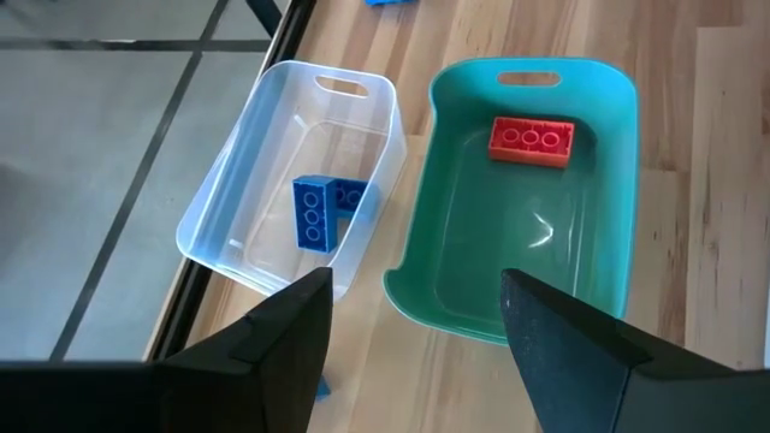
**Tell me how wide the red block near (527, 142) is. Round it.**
Probably around 4 cm.

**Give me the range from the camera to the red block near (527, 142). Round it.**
Approximately 32 cm.

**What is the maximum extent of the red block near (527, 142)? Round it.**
close to 6 cm

